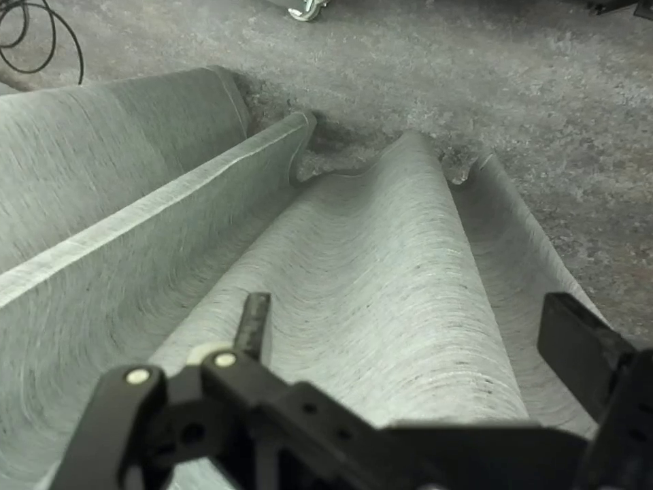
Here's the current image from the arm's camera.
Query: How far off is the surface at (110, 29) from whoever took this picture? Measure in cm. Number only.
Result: 142.7
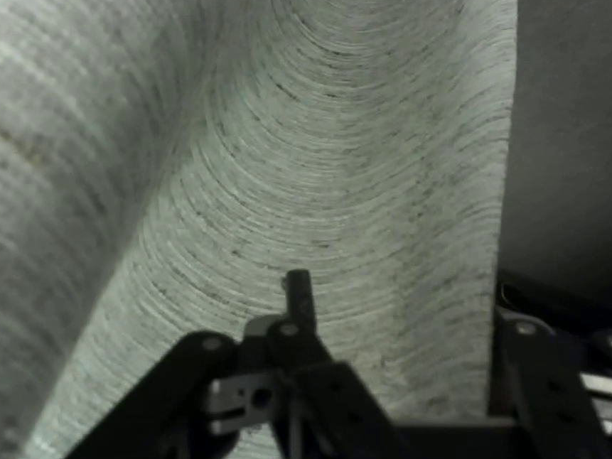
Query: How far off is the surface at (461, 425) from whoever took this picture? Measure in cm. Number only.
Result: 9.7
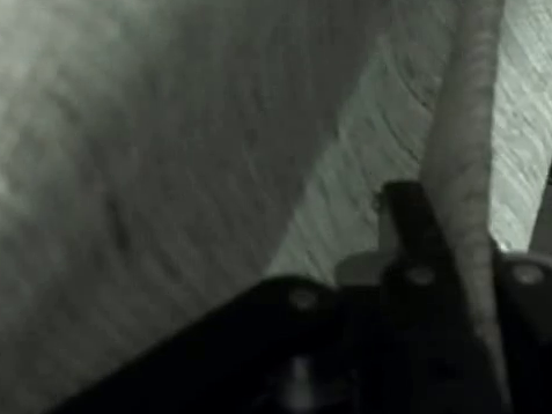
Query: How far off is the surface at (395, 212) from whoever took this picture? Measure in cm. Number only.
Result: 15.3
